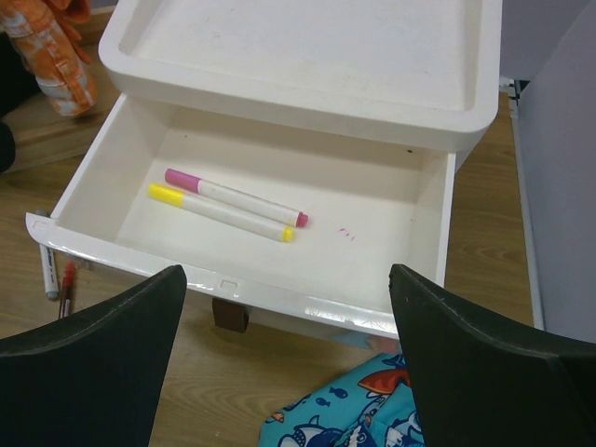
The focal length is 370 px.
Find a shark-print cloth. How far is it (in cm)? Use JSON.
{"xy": [365, 409], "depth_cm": 36.2}
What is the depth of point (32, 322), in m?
0.41
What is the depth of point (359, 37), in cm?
27.6
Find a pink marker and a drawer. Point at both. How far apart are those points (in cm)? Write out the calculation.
Pink marker: at (224, 195), depth ≈ 29.2 cm
Drawer: at (375, 197), depth ≈ 30.6 cm
Offset in the image plane ≈ 12.3 cm
Depth offset = 30.6 - 29.2 = 1.4 cm
Straight-line distance = √(offset in the image plane² + depth offset²) = √(12.3² + 1.4²) = 12.4 cm
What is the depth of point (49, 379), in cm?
6.9
